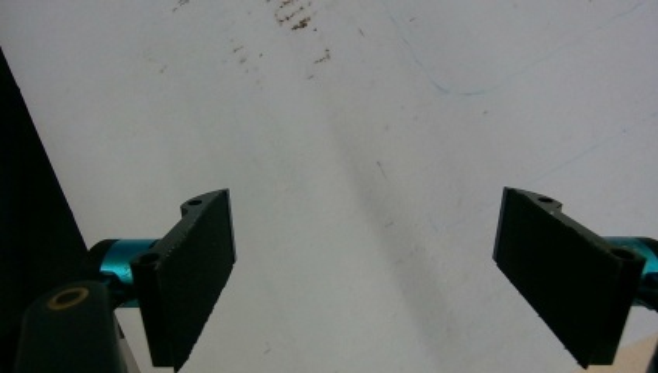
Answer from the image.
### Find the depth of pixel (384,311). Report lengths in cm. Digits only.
24.0

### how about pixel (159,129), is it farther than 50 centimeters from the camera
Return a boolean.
false

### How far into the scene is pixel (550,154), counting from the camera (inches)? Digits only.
9.4

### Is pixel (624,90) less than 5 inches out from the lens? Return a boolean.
false

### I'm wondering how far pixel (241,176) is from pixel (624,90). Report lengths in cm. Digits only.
28.3

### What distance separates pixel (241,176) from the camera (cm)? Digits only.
26.1

